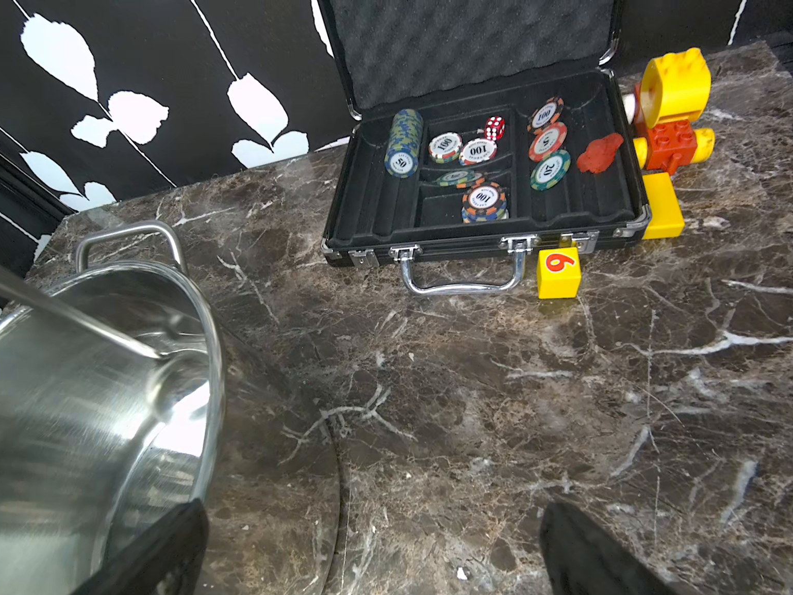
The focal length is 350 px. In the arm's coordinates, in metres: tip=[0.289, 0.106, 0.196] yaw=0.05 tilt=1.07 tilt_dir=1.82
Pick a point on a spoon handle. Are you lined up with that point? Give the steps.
Spoon handle: pixel (39, 306)
Where the gripper would land if it went straight down: (457, 543)
Offset right in the image ≈ -0.229 m
Offset up in the image ≈ 0.117 m
Image right, in the arm's axes = (cos(yaw), sin(yaw)) = (cos(0.05), sin(0.05)) = (0.999, 0.050)
Image up, in the arm's axes = (-sin(yaw), cos(yaw)) = (-0.050, 0.999)
Move = offset right × image right + offset up × image up = -0.229 × (0.999, 0.050) + 0.117 × (-0.050, 0.999) = (-0.235, 0.105) m
New position = tip + move = (0.289, 0.106) + (-0.235, 0.105) = (0.054, 0.211) m
Distance to move = √((-0.235)² + 0.105²) = 0.257 m
Lined up (within 0.02 m)? 0.257 ≥ 0.02, so no
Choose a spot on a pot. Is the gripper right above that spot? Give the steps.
Pot: pixel (39, 429)
Where the gripper would land if it went straight down: (457, 543)
Offset right in the image ≈ -0.293 m
Offset up in the image ≈ 0.066 m
Image right, in the arm's axes = (cos(yaw), sin(yaw)) = (cos(0.05), sin(0.05)) = (0.999, 0.050)
Image up, in the arm's axes = (-sin(yaw), cos(yaw)) = (-0.050, 0.999)
Move = offset right × image right + offset up × image up = -0.293 × (0.999, 0.050) + 0.066 × (-0.050, 0.999) = (-0.296, 0.051) m
New position = tip + move = (0.289, 0.106) + (-0.296, 0.051) = (-0.007, 0.157) m
Distance to move = √((-0.296)² + 0.051²) = 0.300 m
Lined up (within 0.02 m)? 0.300 ≥ 0.02, so no
